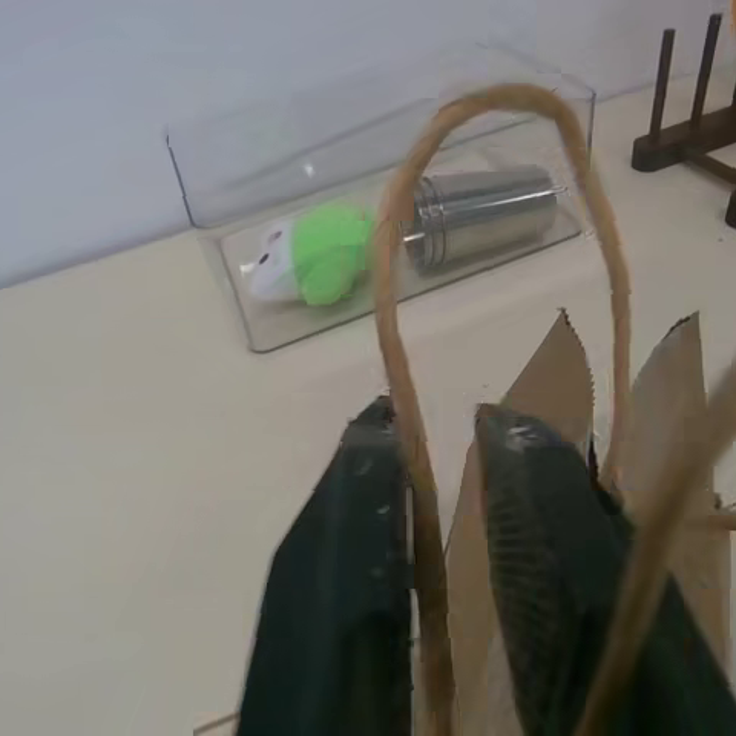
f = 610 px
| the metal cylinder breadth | 4.9 centimetres |
